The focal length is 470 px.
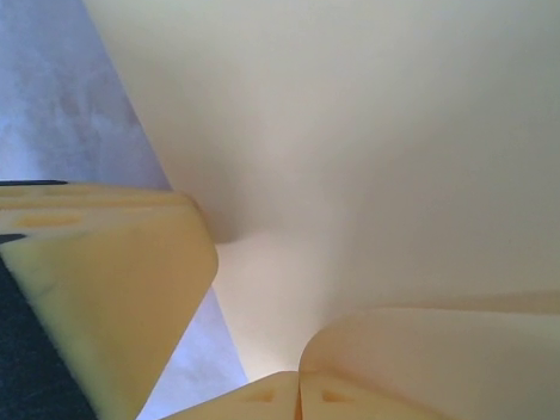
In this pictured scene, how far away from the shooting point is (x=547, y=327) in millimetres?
61

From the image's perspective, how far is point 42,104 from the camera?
14.5cm

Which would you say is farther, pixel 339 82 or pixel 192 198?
pixel 192 198

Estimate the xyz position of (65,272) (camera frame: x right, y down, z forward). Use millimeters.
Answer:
(-31, 9, 68)

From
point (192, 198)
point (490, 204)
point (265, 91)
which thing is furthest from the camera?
point (192, 198)

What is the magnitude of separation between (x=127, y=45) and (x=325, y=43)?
55 mm

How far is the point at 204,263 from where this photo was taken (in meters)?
0.097

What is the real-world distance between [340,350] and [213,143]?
0.158ft

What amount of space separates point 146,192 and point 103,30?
0.134ft

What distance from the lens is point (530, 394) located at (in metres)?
0.065

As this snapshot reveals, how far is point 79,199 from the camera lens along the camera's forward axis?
96mm

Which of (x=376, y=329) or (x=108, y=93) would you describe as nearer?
(x=376, y=329)

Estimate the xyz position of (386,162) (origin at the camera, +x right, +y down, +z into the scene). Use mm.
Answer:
(16, -7, 71)

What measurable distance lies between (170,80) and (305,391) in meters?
0.068

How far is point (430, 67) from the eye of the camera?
6.3cm

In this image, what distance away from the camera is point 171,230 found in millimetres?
87

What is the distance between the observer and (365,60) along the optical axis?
0.069m

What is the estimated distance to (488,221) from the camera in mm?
63

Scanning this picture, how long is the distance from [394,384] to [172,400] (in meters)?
0.086

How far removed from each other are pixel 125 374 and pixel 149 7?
0.072 meters

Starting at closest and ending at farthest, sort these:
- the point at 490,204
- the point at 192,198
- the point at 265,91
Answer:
1. the point at 490,204
2. the point at 265,91
3. the point at 192,198

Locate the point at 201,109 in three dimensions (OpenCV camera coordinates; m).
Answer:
(-0.016, -0.020, 0.097)
